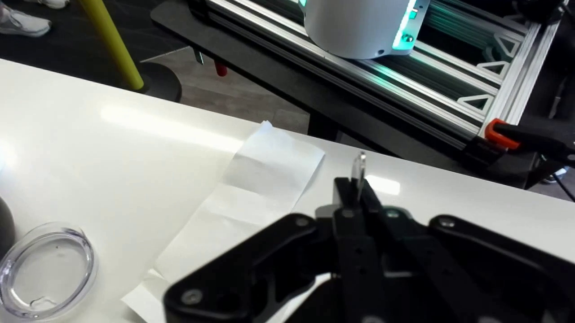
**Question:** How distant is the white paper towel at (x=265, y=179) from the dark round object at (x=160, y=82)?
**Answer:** 1357 millimetres.

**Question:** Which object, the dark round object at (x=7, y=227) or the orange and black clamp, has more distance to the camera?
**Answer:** The orange and black clamp.

